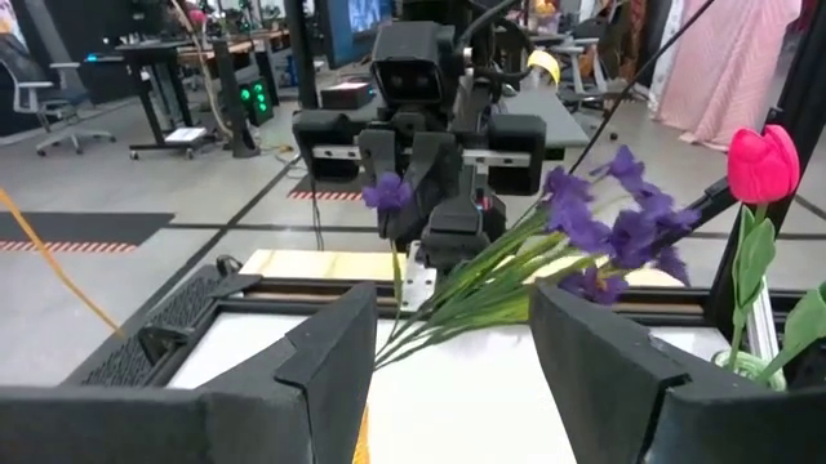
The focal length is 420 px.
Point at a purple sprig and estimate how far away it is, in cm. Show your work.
Location: (385, 197)
Edges: (370, 207), (403, 181)
Size in the image = √((403 - 370)² + (207 - 181)²) = 42 px
True size ≈ 2.9 cm
Depth = focal length · true size / size in the image = 420 · 2.9 / 42 = 29.0 cm
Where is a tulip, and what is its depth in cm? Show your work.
Location: (764, 163)
Edges: (764, 134), (764, 204)
Size in the image = 204 - 134 = 70 px
True size ≈ 4.1 cm
Depth = focal length · true size / size in the image = 420 · 4.1 / 70 = 24.6 cm
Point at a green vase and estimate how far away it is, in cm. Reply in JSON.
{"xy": [750, 365], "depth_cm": 33.8}
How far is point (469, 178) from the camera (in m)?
0.334
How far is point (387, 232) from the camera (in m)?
0.268
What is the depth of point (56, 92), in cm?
455.3
